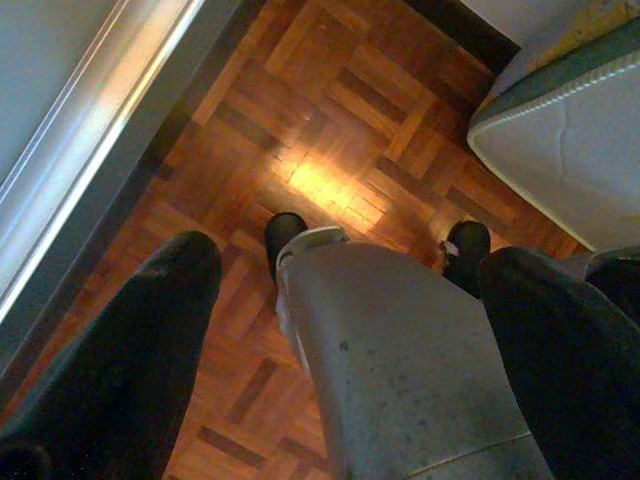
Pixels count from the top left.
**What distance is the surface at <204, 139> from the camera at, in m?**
0.576 m

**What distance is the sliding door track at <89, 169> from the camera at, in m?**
0.408 m

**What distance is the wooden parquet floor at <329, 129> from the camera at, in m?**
0.601 m

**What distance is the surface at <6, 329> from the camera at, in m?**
0.438 m

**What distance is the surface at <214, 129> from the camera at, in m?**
0.577 m

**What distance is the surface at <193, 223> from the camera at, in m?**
0.587 m

